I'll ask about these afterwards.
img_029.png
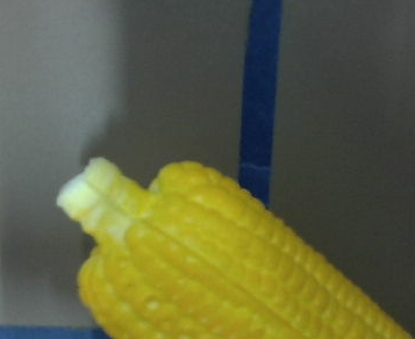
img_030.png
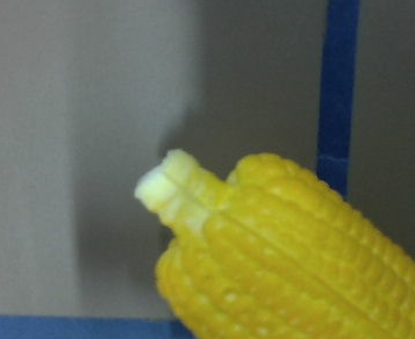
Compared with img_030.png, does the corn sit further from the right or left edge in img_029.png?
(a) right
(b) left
(a) right
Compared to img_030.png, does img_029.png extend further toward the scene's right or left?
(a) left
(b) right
(b) right
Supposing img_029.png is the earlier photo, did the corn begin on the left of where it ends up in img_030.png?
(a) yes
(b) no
(a) yes
